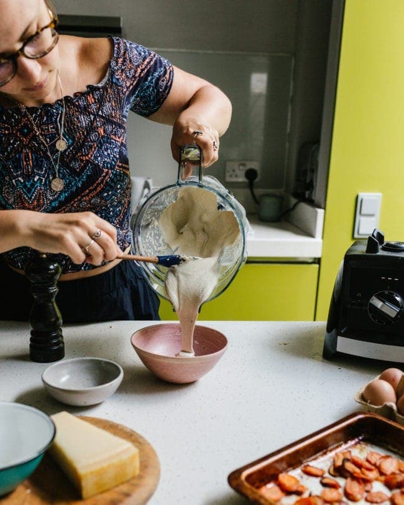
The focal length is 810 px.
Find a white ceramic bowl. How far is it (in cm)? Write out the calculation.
Location: (82, 380)
Endpoints: (43, 383), (122, 377)
Size in the image = sqrt((122 - 43)^2 + (383 - 377)^2) = 79 px
True size ≈ 11.2 cm
Distance = focal length * true size / size in the image = 810 * 11.2 / 79 = 114.8 cm
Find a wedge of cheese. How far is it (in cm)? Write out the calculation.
Location: (92, 455)
Endpoints: (51, 416), (130, 478)
Size in the image = sqrt((130 - 51)^2 + (478 - 416)^2) = 100 px
True size ≈ 11.7 cm
Distance = focal length * true size / size in the image = 810 * 11.7 / 100 = 94.8 cm
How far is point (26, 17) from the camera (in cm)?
109.0
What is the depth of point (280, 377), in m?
1.210
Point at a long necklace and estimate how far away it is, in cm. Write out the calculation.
Location: (59, 142)
Endpoints: (57, 70), (58, 189)
Size in the image = sqrt((58 - 57)^2 + (189 - 70)^2) = 119 px
True size ≈ 19.5 cm
Distance = focal length * true size / size in the image = 810 * 19.5 / 119 = 132.7 cm
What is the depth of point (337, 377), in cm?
122.3
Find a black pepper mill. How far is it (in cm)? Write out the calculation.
Location: (45, 311)
Endpoints: (41, 252), (46, 362)
Size in the image = sqrt((46 - 41)^2 + (362 - 252)^2) = 110 px
True size ≈ 16.7 cm
Distance = focal length * true size / size in the image = 810 * 16.7 / 110 = 123.0 cm
